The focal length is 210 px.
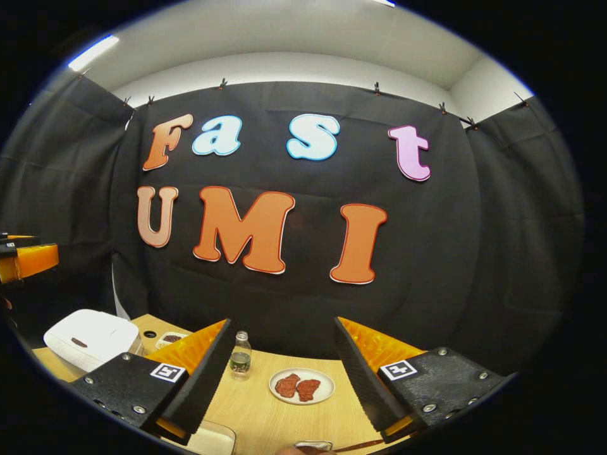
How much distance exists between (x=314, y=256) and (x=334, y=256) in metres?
0.067

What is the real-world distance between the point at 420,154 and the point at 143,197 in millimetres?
1218

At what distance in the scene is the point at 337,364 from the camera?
58.1 cm

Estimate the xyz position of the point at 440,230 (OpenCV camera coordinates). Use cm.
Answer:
(53.6, 0.9, 65.8)

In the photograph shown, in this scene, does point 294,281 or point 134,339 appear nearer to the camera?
point 134,339

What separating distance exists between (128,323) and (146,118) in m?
1.023

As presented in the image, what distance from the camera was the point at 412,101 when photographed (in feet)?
2.239

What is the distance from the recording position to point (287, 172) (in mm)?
688

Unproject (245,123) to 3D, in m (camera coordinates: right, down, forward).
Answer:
(-0.223, -0.480, 0.693)

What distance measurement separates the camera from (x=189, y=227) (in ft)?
2.288

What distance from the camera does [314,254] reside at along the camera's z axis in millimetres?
682

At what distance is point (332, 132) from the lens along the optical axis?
688mm

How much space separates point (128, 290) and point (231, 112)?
104.2 centimetres

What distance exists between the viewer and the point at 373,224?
2.212 ft

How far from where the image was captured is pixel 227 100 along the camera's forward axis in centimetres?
68.5

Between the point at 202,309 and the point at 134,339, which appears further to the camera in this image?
the point at 202,309
